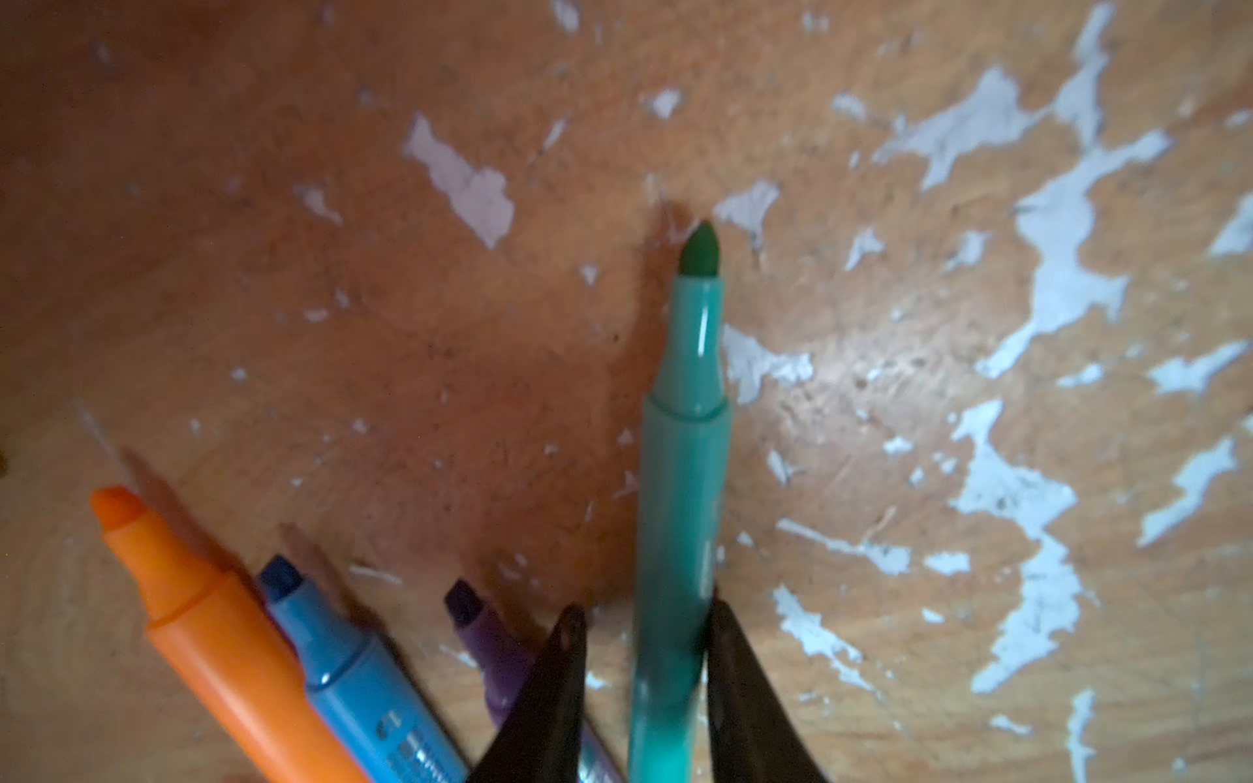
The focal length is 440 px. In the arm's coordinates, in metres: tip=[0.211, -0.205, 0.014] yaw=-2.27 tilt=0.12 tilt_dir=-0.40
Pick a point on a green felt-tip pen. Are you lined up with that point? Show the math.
Green felt-tip pen: at (684, 474)
Spot straight below the gripper: (633, 630)
Gap right in the picture ~ 0.009 m
Gap up in the picture ~ 0.041 m
Picture right, in the arm's axes = (cos(yaw), sin(yaw)) = (cos(-2.27), sin(-2.27)) = (-0.644, -0.765)
Picture up, in the arm's axes = (-sin(yaw), cos(yaw)) = (0.765, -0.644)
Move = gap right * picture right + gap up * picture up = 0.009 * (-0.644, -0.765) + 0.041 * (0.765, -0.644) = (0.026, -0.033) m
Target = tip + move = (0.211, -0.205) + (0.026, -0.033) = (0.237, -0.238) m
Length of the move = sqrt(0.026**2 + (-0.033)**2) = 0.042 m
Lined up (within 0.02 m)? 0.042 >= 0.02, so no
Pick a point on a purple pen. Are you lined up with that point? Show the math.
Purple pen: at (491, 644)
Spot straight below the gripper: (633, 630)
Gap right in the picture ~ -0.029 m
Gap up in the picture ~ -0.001 m
Picture right, in the arm's axes = (cos(yaw), sin(yaw)) = (cos(-2.27), sin(-2.27)) = (-0.644, -0.765)
Picture up, in the arm's axes = (-sin(yaw), cos(yaw)) = (0.765, -0.644)
Move = gap right * picture right + gap up * picture up = -0.029 * (-0.644, -0.765) + (-0.001) * (0.765, -0.644) = (0.018, 0.023) m
Target = tip + move = (0.211, -0.205) + (0.018, 0.023) = (0.229, -0.182) m
Length of the move = sqrt(0.018**2 + 0.023**2) = 0.029 m
Lined up (within 0.02 m)? 0.029 >= 0.02, so no
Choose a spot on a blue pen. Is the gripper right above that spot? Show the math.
Blue pen: at (352, 676)
Spot straight below the gripper: (633, 630)
Gap right in the picture ~ -0.060 m
Gap up in the picture ~ -0.009 m
Picture right, in the arm's axes = (cos(yaw), sin(yaw)) = (cos(-2.27), sin(-2.27)) = (-0.644, -0.765)
Picture up, in the arm's axes = (-sin(yaw), cos(yaw)) = (0.765, -0.644)
Move = gap right * picture right + gap up * picture up = -0.060 * (-0.644, -0.765) + (-0.009) * (0.765, -0.644) = (0.032, 0.052) m
Target = tip + move = (0.211, -0.205) + (0.032, 0.052) = (0.243, -0.153) m
Length of the move = sqrt(0.032**2 + 0.052**2) = 0.061 m
Lined up (within 0.02 m)? 0.061 >= 0.02, so no
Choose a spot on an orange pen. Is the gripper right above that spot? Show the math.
Orange pen: at (224, 644)
Spot straight below the gripper: (633, 630)
Gap right in the picture ~ -0.087 m
Gap up in the picture ~ -0.002 m
Picture right, in the arm's axes = (cos(yaw), sin(yaw)) = (cos(-2.27), sin(-2.27)) = (-0.644, -0.765)
Picture up, in the arm's axes = (-sin(yaw), cos(yaw)) = (0.765, -0.644)
Move = gap right * picture right + gap up * picture up = -0.087 * (-0.644, -0.765) + (-0.002) * (0.765, -0.644) = (0.054, 0.068) m
Target = tip + move = (0.211, -0.205) + (0.054, 0.068) = (0.265, -0.137) m
Length of the move = sqrt(0.054**2 + 0.068**2) = 0.087 m
Lined up (within 0.02 m)? 0.087 >= 0.02, so no
